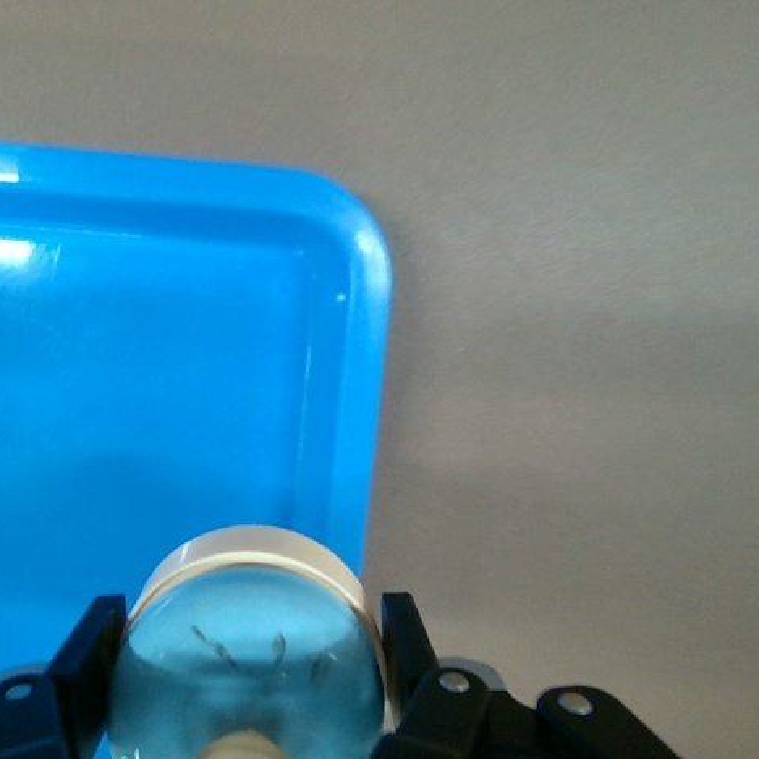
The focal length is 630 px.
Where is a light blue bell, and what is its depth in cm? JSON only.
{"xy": [241, 678], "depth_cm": 11.8}
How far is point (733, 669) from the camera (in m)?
0.274
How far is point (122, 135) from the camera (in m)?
0.226
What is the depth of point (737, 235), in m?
0.239
